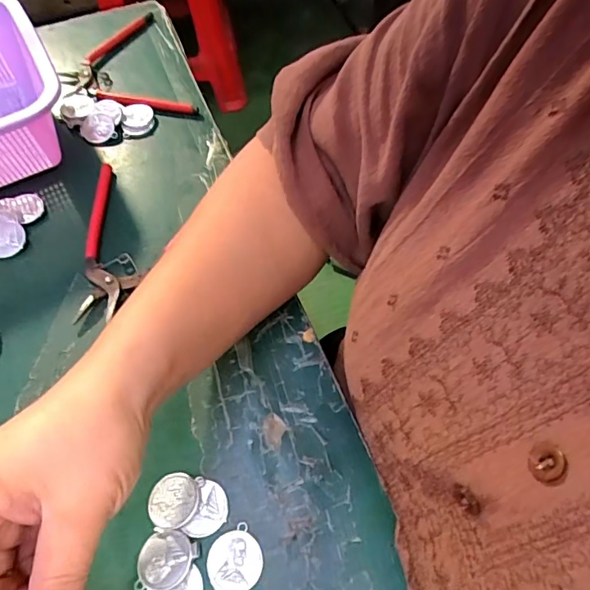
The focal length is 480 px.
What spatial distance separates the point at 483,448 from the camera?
19.0 cm

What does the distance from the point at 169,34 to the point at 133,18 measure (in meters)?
0.06

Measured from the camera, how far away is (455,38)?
8.18 inches

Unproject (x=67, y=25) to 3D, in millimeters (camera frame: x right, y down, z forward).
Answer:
(-252, -299, 534)

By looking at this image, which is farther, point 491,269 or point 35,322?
point 35,322

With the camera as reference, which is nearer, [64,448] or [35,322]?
[64,448]

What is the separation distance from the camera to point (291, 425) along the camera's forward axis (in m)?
0.30

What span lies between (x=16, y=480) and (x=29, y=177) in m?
0.30

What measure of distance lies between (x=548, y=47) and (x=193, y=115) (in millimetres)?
344

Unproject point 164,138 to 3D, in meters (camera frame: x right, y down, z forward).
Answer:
(-0.119, -0.142, 0.438)

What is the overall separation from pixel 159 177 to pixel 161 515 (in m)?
0.27

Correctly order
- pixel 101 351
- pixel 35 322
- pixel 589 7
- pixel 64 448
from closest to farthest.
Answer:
pixel 589 7 < pixel 64 448 < pixel 101 351 < pixel 35 322

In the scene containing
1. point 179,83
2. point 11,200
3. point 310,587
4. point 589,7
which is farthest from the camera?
point 179,83

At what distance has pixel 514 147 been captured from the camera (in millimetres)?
192

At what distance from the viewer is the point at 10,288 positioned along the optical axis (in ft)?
1.16

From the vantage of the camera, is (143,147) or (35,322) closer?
(35,322)

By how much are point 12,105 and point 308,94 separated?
1.070 feet

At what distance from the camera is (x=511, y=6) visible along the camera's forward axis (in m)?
0.19

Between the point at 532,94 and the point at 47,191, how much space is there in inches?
14.52

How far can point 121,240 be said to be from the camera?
370mm

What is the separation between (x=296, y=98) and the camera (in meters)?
0.29

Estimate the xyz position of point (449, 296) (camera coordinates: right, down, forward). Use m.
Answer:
(0.068, 0.001, 0.213)

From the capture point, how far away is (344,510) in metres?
0.27
